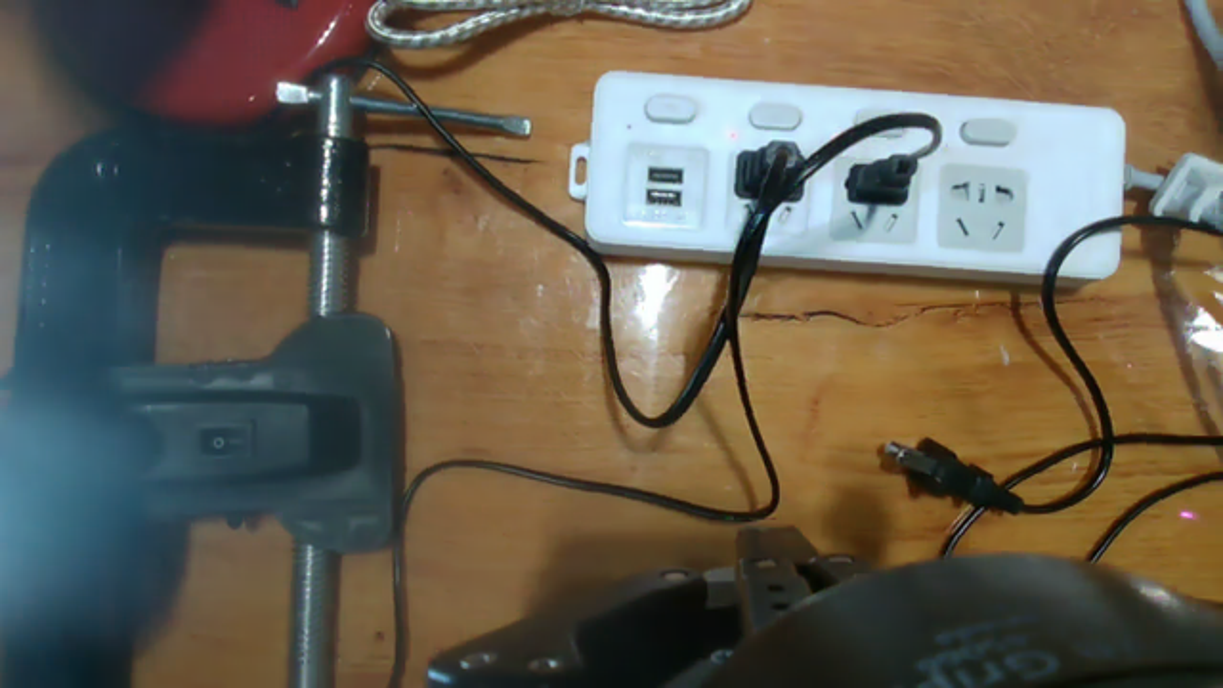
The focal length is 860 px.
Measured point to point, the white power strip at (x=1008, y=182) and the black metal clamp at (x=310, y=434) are two hundred eighty-nine millimetres apart.
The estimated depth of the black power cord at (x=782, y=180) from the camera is three hundred fifteen millimetres.
